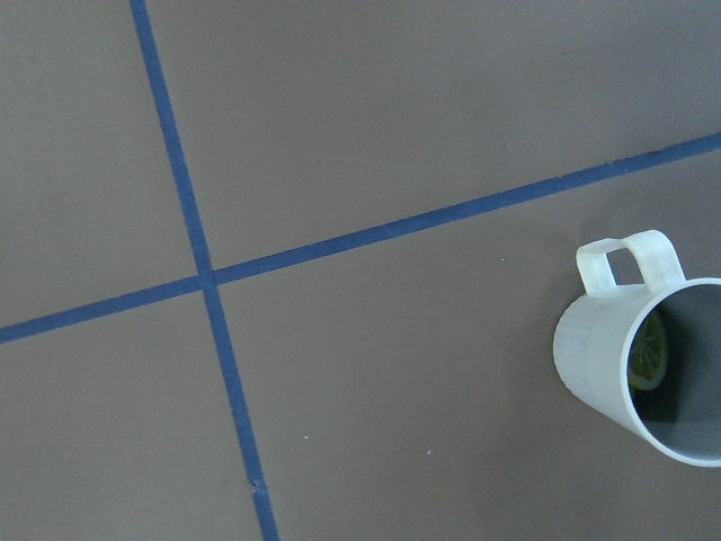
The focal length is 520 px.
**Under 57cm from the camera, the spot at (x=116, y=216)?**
Yep.

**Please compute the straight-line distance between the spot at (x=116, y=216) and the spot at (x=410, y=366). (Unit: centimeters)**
21.6cm.

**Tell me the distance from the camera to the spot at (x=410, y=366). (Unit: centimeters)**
33.9cm.

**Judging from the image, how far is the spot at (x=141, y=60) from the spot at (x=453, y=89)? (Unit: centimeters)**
20.7cm.

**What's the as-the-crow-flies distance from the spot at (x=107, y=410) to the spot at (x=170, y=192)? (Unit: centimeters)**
14.8cm.

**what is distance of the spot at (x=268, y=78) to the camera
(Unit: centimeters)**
34.6cm.

